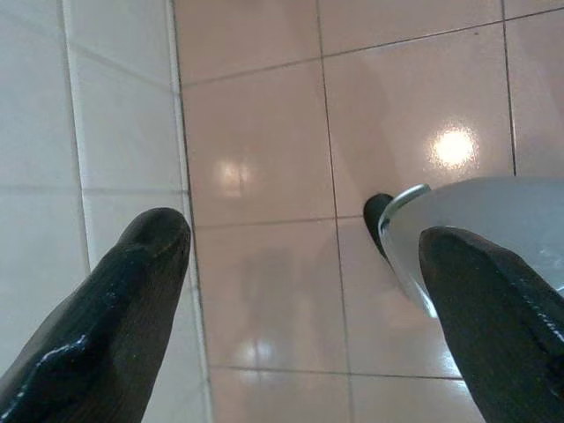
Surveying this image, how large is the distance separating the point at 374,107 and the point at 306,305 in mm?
378

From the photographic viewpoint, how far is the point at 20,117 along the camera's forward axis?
38.4 cm

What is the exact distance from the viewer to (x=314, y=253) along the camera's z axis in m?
0.662

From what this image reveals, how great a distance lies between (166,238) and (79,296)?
0.083 ft

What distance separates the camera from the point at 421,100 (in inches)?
23.65

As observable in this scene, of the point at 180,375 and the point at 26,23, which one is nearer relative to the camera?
the point at 26,23

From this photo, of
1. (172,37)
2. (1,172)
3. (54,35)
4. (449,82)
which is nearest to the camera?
(1,172)

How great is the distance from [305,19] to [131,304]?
26.82 inches

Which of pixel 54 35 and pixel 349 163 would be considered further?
pixel 349 163

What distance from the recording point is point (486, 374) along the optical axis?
0.241 ft

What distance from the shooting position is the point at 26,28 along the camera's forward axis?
0.404 meters

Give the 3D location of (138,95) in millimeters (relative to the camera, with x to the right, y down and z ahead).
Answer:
(-239, -189, 585)

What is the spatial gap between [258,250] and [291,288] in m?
0.094

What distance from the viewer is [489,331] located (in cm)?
7.2

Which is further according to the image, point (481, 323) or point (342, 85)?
point (342, 85)

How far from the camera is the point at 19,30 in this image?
1.297ft

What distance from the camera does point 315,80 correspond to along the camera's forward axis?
64.1 centimetres

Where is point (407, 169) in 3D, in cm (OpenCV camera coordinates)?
(20.9, -7.1, 61.3)

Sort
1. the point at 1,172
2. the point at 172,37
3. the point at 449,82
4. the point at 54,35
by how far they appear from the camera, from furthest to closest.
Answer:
the point at 172,37
the point at 449,82
the point at 54,35
the point at 1,172

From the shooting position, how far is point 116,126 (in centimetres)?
52.2

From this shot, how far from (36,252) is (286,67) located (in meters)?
0.488

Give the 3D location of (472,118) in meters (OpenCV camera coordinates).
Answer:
(0.306, -0.151, 0.583)

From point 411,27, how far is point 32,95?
0.561 meters
